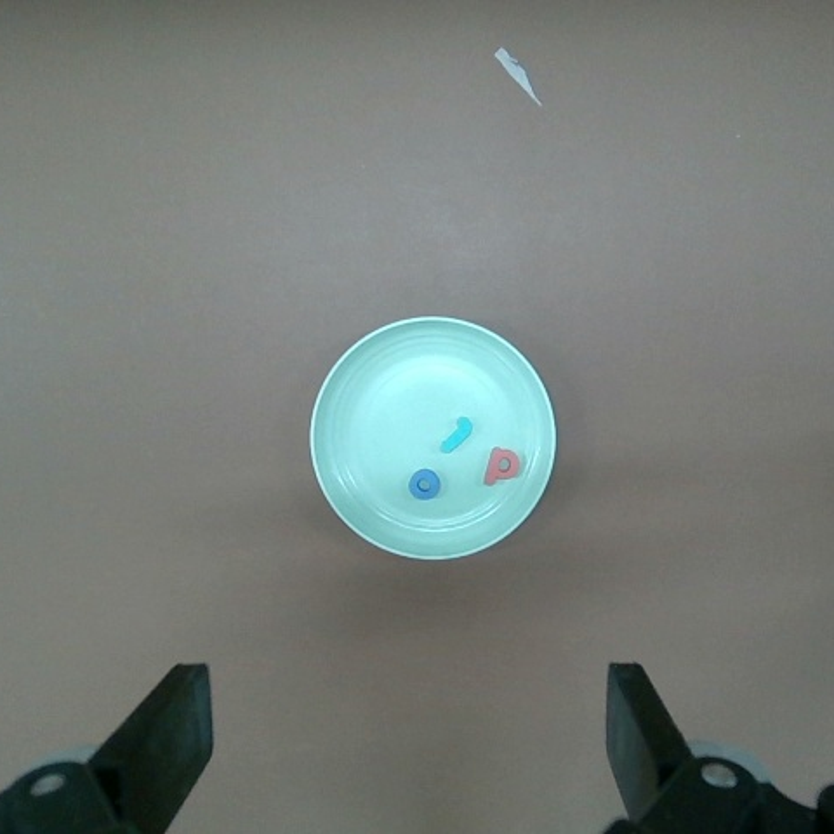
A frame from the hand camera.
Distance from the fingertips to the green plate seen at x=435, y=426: 40.3 centimeters.
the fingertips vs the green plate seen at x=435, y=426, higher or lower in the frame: Lower.
